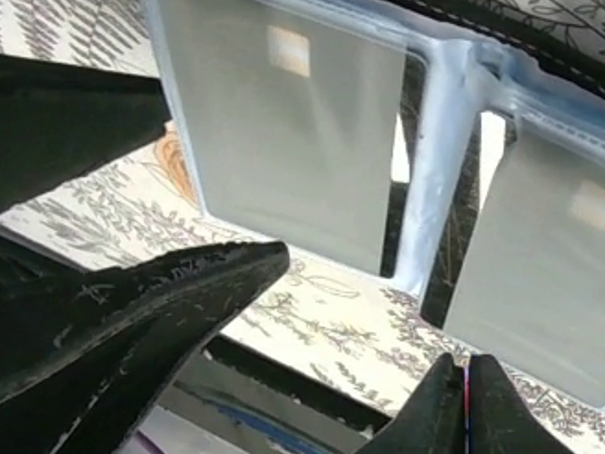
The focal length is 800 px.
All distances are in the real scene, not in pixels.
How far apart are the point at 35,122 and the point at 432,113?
8.0cm

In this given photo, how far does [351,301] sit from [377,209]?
0.260 feet

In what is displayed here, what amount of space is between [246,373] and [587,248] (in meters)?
0.25

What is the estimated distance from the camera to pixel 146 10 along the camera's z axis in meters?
0.17

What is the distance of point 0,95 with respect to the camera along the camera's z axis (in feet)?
0.53

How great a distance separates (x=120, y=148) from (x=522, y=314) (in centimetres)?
10.0

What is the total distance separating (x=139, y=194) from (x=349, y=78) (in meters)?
0.15

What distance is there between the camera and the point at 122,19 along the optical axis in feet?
0.69

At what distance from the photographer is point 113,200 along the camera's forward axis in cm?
30.5

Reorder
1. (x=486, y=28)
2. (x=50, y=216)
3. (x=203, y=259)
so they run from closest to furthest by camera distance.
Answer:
1. (x=486, y=28)
2. (x=203, y=259)
3. (x=50, y=216)

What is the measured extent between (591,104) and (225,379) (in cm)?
30.0

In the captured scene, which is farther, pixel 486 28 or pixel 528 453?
pixel 486 28

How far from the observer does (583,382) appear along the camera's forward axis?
190 millimetres

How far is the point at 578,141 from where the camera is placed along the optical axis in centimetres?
13.2

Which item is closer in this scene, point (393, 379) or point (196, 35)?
point (196, 35)

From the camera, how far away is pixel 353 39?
0.487 feet

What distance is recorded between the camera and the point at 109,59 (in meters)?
0.23

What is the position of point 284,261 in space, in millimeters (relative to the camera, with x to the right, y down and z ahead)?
(-3, 7, 175)

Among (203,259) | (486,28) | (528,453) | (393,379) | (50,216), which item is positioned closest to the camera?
(528,453)

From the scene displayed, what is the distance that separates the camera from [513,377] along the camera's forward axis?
9.10 inches

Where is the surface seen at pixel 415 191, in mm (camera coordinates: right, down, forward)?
(25, -8, 171)

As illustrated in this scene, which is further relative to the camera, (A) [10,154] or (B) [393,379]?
(B) [393,379]

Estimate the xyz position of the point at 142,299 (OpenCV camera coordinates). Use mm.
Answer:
(-26, 13, 144)
